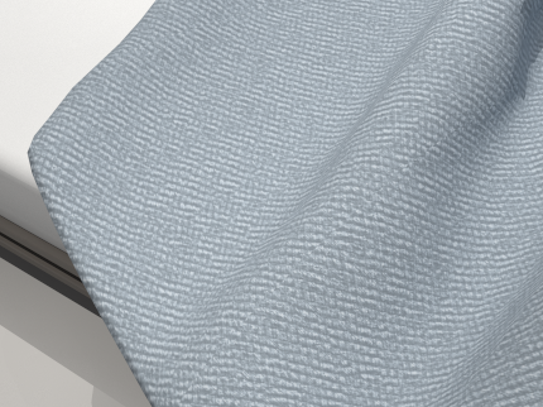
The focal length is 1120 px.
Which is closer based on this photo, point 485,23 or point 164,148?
point 485,23

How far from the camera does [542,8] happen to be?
1.39 m

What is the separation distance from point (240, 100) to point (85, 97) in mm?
201

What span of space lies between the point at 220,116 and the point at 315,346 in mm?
409

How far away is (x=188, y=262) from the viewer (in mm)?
1337

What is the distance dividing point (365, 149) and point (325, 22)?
368 millimetres

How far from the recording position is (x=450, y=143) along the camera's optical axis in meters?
1.23

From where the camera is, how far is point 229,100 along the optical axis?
148 cm

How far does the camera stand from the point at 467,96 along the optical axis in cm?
124

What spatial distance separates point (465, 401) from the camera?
3.40 ft

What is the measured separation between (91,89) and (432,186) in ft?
1.70

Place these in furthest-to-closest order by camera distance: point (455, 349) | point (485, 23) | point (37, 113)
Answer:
point (37, 113)
point (485, 23)
point (455, 349)

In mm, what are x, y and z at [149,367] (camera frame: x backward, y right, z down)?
(-1269, -130, 176)

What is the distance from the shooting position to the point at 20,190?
1.61 metres

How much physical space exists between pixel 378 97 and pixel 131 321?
1.25ft

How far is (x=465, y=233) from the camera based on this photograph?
1.21m

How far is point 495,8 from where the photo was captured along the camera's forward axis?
129 cm

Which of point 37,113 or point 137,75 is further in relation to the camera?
point 37,113

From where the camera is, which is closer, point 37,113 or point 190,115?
point 190,115

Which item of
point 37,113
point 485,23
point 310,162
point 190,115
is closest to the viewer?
point 485,23

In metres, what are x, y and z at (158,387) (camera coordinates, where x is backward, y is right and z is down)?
(-1.24, -0.12, 0.19)

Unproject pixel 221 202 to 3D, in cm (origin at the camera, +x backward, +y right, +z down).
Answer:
(-137, -6, 0)

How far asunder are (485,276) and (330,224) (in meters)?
0.17
